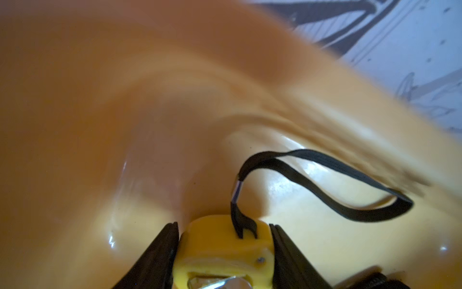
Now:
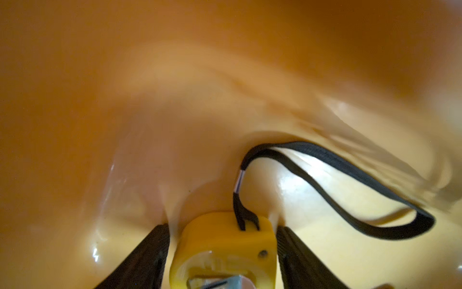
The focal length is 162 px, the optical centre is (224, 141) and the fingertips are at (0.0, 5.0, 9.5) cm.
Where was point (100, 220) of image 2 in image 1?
[115, 210]
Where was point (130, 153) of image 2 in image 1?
[140, 151]
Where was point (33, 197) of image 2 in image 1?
[58, 192]
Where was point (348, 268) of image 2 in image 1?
[339, 251]
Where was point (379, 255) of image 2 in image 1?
[367, 238]
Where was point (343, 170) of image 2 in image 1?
[339, 170]
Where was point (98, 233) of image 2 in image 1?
[113, 222]
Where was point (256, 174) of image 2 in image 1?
[250, 178]
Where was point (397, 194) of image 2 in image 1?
[383, 184]
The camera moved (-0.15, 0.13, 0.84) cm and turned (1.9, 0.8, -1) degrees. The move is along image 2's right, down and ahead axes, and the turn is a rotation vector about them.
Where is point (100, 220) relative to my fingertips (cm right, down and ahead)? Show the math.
Match in image 1: (115, 210)
Lens distortion: small
Corrected for the turn = (115, 210) rotated by (-1.9, -0.8, 1) degrees = (109, 215)
Disparity in x = 109 - 100 = 9 px, too small to triangulate
Estimated depth: about 9.2 cm
Right of the camera: about -7.1 cm
Down from the camera: about 4.2 cm
Offset = (right, down, depth) - fingertips = (-7.1, 4.2, 9.2) - (0.0, 5.0, 9.5) = (-7.1, -0.8, -0.3) cm
Between the fingers? no
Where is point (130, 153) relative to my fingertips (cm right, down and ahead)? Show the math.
Match in image 1: (140, 151)
Lens distortion: small
Corrected for the turn = (140, 151) rotated by (-1.9, -0.8, 1) degrees = (137, 155)
Disparity in x = 137 - 130 = 7 px, too small to triangulate
Estimated depth: about 7.7 cm
Right of the camera = (x - centre x) * depth / focal length = (130 - 224) * 7.7 / 162 = -4.5 cm
Down from the camera = (y - centre y) * depth / focal length = (153 - 141) * 7.7 / 162 = 0.6 cm
Offset = (right, down, depth) - fingertips = (-4.5, 0.6, 7.7) - (0.0, 5.0, 9.5) = (-4.5, -4.4, -1.8) cm
Between the fingers? no
